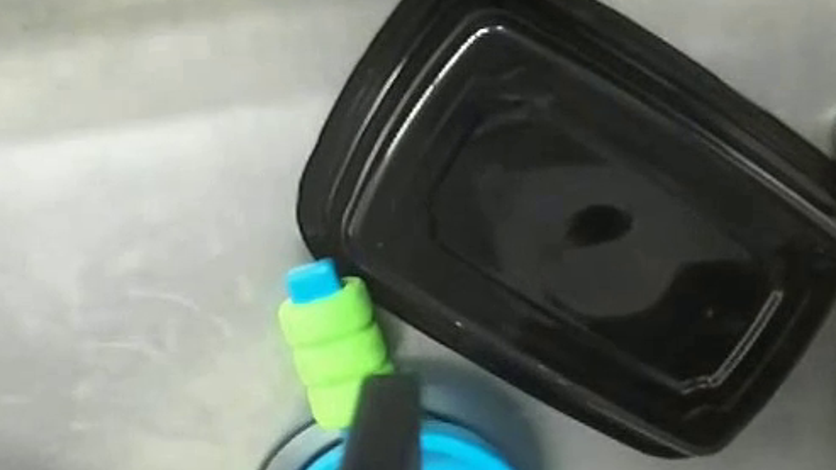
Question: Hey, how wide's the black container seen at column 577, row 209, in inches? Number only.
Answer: 5.7

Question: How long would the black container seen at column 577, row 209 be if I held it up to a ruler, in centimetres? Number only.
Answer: 20.6

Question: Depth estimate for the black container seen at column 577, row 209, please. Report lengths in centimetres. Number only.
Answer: 46.4

